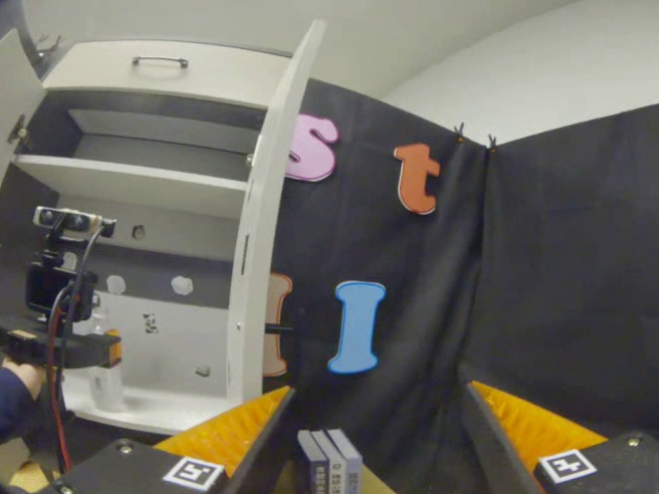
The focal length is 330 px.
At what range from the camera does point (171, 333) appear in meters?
0.648

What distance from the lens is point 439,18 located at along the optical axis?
3.647 feet

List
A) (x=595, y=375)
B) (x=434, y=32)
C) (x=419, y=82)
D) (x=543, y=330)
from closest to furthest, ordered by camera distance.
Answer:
(x=595, y=375) → (x=543, y=330) → (x=434, y=32) → (x=419, y=82)

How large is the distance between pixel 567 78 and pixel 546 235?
2.363ft

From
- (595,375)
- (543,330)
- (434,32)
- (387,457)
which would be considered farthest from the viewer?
(434,32)

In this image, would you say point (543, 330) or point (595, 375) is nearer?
point (595, 375)

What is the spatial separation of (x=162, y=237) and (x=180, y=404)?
0.402m

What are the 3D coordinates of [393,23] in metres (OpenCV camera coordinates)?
(0.260, -1.257, 1.205)

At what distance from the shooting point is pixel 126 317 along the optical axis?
61.5cm

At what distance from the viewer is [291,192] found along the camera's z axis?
815 mm

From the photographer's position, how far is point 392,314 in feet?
2.915

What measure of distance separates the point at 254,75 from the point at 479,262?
84.4 cm

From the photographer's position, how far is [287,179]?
810 millimetres

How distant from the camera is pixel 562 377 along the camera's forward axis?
1.969 ft

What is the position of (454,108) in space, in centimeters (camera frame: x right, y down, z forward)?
(54.6, -72.3, 125.8)

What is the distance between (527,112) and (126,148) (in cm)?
126.6

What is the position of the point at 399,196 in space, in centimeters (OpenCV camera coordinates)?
(19.5, -16.4, 88.1)

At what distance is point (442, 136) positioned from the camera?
948mm

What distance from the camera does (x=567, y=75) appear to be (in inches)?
30.44

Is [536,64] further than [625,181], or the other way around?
[536,64]

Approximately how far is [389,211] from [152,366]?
76.7 cm

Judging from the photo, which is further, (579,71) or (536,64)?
(536,64)

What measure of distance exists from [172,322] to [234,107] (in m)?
0.522
